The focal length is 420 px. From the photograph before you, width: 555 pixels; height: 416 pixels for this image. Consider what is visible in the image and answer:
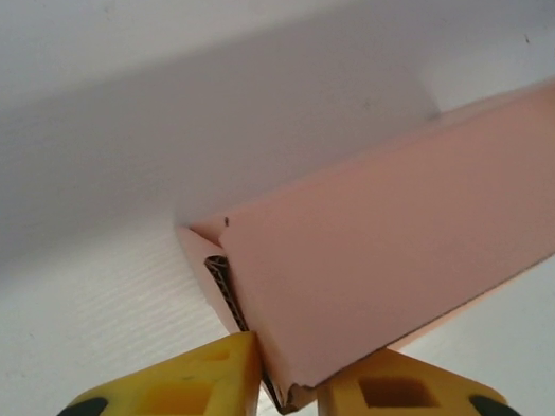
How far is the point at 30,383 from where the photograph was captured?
16.1 cm

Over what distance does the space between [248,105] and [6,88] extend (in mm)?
99

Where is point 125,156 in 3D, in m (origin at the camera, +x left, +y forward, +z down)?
(0.065, 0.176, -0.022)

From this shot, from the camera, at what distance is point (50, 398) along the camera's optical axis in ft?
0.536

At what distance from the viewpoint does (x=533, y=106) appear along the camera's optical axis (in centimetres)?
8.9

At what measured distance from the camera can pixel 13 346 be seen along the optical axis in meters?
0.162

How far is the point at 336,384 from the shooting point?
0.068m

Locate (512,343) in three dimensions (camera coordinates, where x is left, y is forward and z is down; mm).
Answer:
(-130, 230, 75)

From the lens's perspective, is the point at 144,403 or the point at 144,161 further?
the point at 144,161

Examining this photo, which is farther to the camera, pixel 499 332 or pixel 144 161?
pixel 499 332

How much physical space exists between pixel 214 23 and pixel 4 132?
100mm

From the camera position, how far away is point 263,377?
88mm

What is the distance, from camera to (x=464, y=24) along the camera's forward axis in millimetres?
230

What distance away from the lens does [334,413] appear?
64mm

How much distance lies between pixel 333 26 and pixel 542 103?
5.48 inches

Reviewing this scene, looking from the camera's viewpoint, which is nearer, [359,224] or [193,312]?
[359,224]

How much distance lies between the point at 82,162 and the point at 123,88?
0.036m
